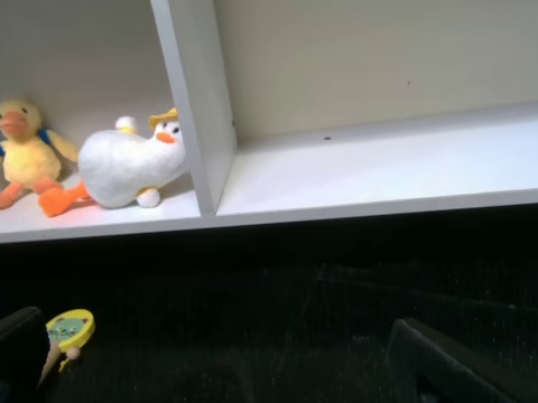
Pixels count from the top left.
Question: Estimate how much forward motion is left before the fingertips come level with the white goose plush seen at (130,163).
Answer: About 0.243 metres

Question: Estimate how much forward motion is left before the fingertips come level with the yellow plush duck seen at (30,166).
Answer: About 0.331 metres

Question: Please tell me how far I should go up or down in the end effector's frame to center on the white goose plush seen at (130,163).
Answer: Down 0.054 metres

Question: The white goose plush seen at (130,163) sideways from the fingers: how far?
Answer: Left 0.090 metres

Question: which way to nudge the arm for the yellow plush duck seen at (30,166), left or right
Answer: Left

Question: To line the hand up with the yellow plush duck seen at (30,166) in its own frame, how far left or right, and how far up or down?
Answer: Left 0.237 metres and down 0.093 metres

